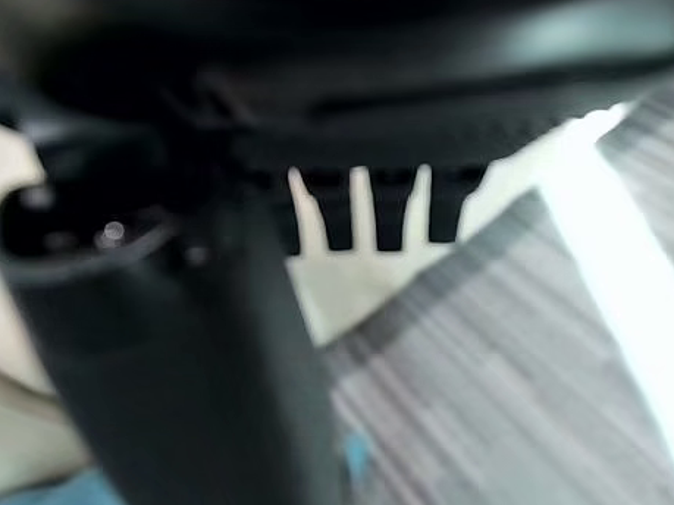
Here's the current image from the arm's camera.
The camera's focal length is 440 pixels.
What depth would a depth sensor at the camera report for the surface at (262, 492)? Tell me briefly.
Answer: It's 0.079 m away.
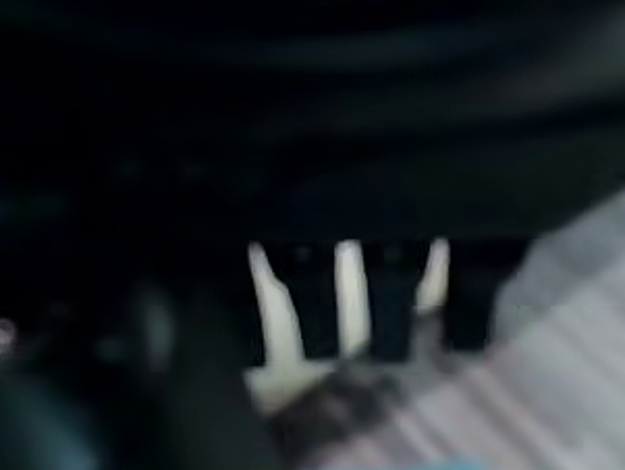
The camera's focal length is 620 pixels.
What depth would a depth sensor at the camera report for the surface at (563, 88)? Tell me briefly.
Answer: It's 0.052 m away.
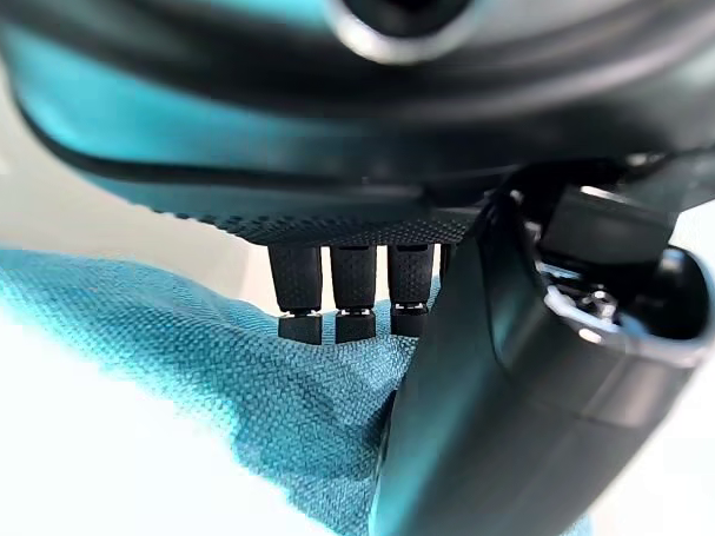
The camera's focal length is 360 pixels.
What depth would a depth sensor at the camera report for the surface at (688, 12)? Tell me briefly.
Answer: It's 0.036 m away.
